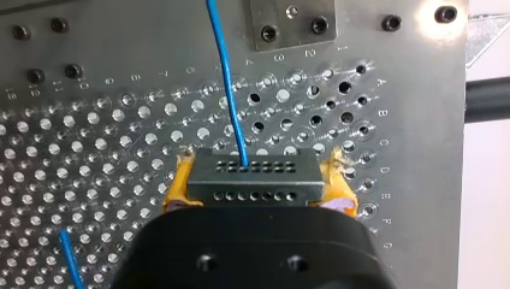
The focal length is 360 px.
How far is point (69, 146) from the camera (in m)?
0.279
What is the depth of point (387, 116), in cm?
23.8
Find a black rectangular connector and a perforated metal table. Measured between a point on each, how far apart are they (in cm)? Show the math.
Black rectangular connector: pixel (253, 188), depth ≈ 11.1 cm
Perforated metal table: pixel (90, 149), depth ≈ 27.7 cm
Offset across the image ≈ 12.5 cm
Depth offset = 27.7 − 11.1 = 16.6 cm
Distance = √(offset across the image² + depth offset²) = √(12.5² + 16.6²) = 20.8 cm
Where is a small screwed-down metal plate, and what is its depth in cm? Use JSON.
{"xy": [291, 24], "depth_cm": 22.2}
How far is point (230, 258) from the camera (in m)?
0.074
